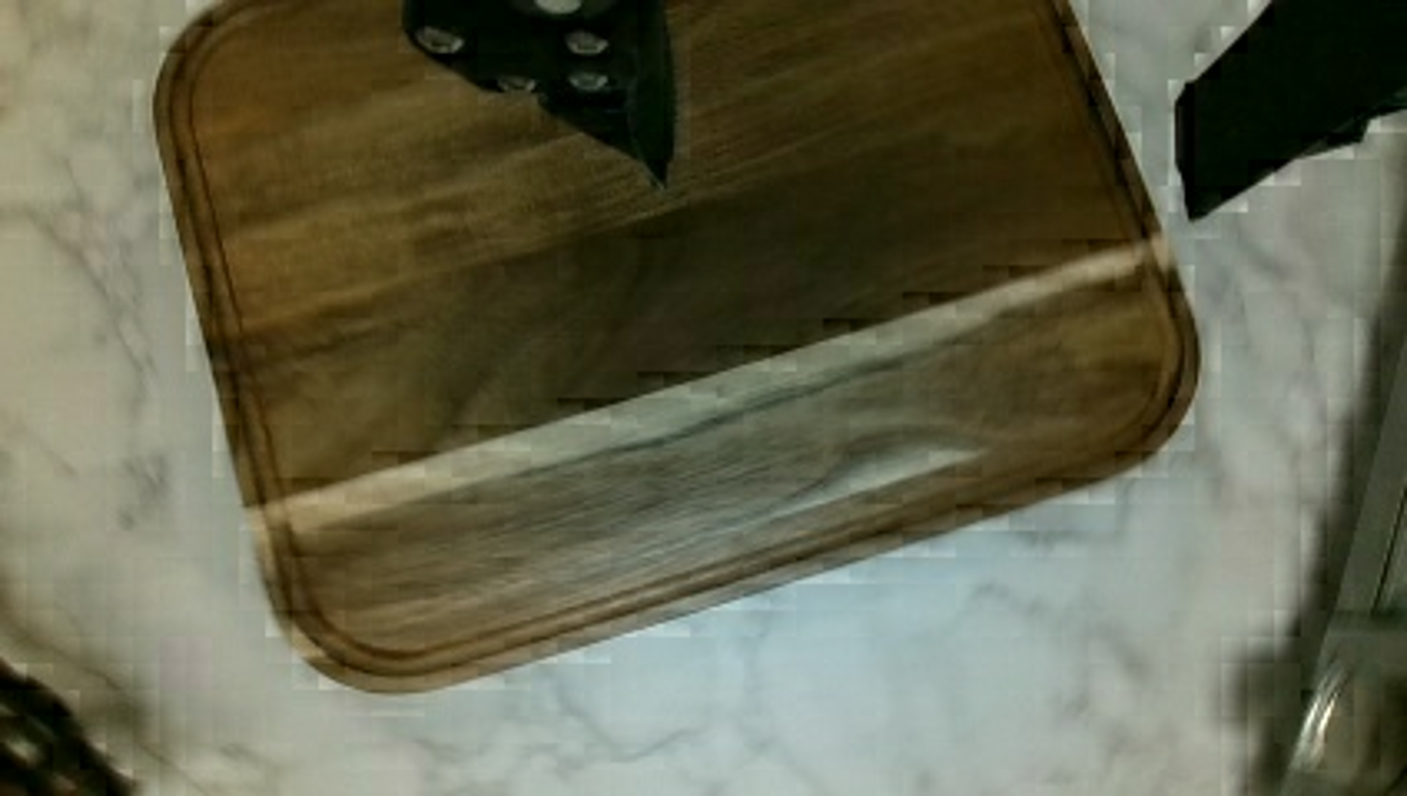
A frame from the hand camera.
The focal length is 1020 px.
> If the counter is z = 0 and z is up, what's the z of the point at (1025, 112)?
Its height is 15 mm.
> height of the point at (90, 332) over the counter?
It's 0 mm up.
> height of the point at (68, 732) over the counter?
Its height is 79 mm.
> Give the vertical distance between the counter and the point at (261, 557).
Its height is 15 mm.
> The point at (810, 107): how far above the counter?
Its height is 15 mm.
